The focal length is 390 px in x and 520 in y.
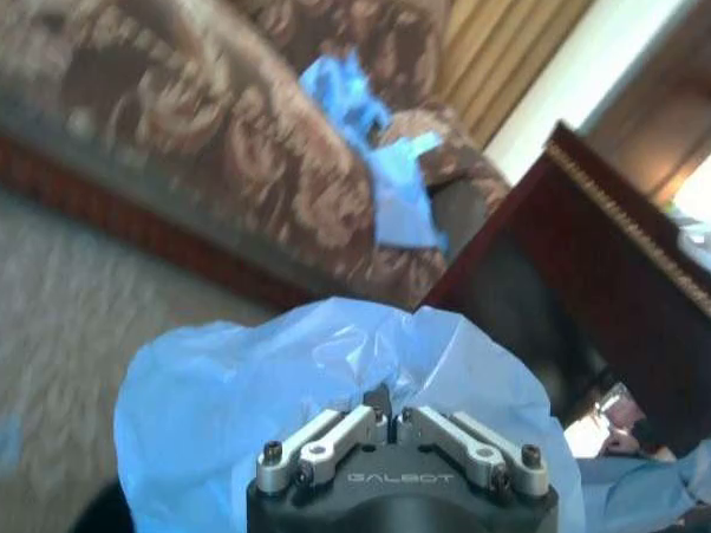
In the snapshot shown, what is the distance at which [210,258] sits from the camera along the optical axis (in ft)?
3.112

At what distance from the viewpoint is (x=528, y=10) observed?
287.1 cm

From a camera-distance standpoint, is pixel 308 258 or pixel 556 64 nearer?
pixel 308 258

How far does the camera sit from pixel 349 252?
1.007 metres

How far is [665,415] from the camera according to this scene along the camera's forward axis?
0.487m

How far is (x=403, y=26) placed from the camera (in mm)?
1544

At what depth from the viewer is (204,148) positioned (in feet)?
2.430

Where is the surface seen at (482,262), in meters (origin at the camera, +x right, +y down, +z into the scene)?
(0.242, -0.005, 0.728)

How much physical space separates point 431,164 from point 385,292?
1.433 feet

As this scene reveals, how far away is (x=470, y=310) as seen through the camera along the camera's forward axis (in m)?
0.740

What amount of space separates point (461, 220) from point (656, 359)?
0.871 metres

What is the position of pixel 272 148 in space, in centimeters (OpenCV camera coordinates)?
(-17.2, -18.2, 80.5)

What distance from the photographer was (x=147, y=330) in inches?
34.29

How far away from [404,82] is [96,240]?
3.960 feet

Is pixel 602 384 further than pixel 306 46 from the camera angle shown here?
No

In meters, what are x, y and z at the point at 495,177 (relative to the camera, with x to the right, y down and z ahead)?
(0.537, -0.254, 1.462)

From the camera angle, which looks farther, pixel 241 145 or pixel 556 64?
pixel 556 64

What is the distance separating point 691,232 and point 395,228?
0.677 metres

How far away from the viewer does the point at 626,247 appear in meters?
0.565

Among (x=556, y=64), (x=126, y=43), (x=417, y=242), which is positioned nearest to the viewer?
(x=126, y=43)

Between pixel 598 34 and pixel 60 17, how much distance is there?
3.073 m

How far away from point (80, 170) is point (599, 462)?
950 mm

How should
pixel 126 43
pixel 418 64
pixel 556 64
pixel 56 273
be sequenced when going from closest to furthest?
1. pixel 126 43
2. pixel 56 273
3. pixel 418 64
4. pixel 556 64
